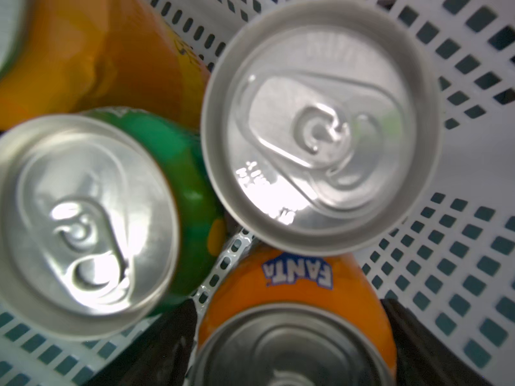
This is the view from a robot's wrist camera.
how far is the green Sprite can at (96,227) away from the gripper tips
(a) 0.115 m (b) 0.075 m (c) 0.176 m
b

Please report the distance between the lens and the orange aluminium Fanta can at (57,57).
(a) 0.146 m (b) 0.062 m (c) 0.095 m
b

Must the jaws be moved left so they line up with the orange aluminium Fanta can at (57,57)?
(a) No (b) Yes
b

In the hand cam, gripper up or down to aim squarely at the orange aluminium Fanta can at (57,57)?
(a) up (b) down
a

